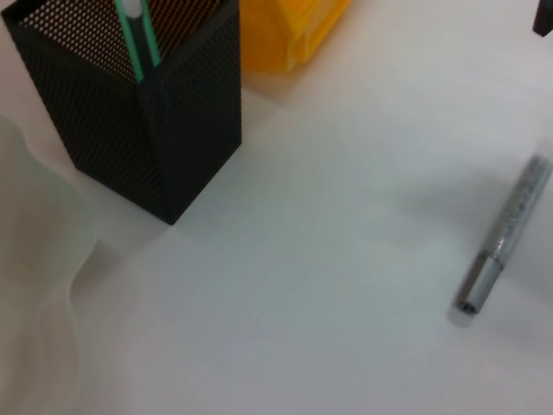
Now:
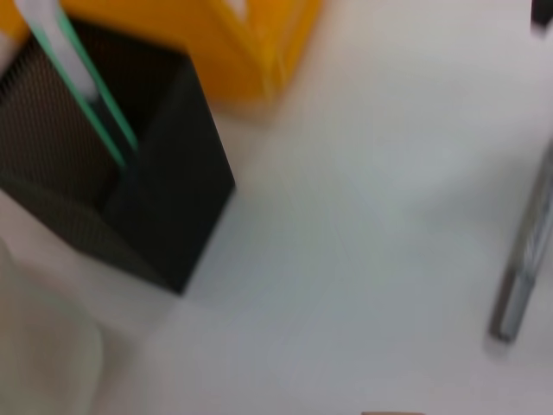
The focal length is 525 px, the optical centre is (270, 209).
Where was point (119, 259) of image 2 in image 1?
[126, 172]
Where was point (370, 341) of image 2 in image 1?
[344, 296]
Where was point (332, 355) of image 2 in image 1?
[307, 302]
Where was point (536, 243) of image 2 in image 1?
[509, 234]
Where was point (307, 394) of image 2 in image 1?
[277, 331]
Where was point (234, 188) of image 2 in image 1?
[240, 144]
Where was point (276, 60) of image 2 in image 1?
[304, 30]
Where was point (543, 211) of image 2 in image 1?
[519, 209]
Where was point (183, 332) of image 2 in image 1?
[169, 258]
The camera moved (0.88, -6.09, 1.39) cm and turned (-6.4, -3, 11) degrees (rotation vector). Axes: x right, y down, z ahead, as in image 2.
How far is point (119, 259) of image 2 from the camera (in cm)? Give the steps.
In image 1: (126, 172)
Lens distortion: small
Without the rotation = (126, 172) rotated by (6.4, 3, -11) degrees = (144, 139)
Disparity in y = 139 − 259 = -120 px
Pixels from centre = 139 − 209 = -70 px
Depth = (focal length × move down − pixels from centre × move ahead) / disparity = (525 × (-6.09) − (-70) × 1.39) / (-120) = (-3197.25 − (-97.3)) / (-120) = -3099.95 / (-120) = 25.8 cm
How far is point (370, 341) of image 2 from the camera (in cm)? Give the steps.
In image 1: (344, 296)
Lens distortion: small
Without the rotation = (344, 296) rotated by (6.4, 3, -11) degrees = (381, 219)
Disparity in y = 219 − 341 = -122 px
Pixels from centre = 219 − 209 = 10 px
Depth = (focal length × move down − pixels from centre × move ahead) / disparity = (525 × (-6.09) − 10 × 1.39) / (-122) = (-3197.25 − 13.9) / (-122) = -3211.15 / (-122) = 26.3 cm
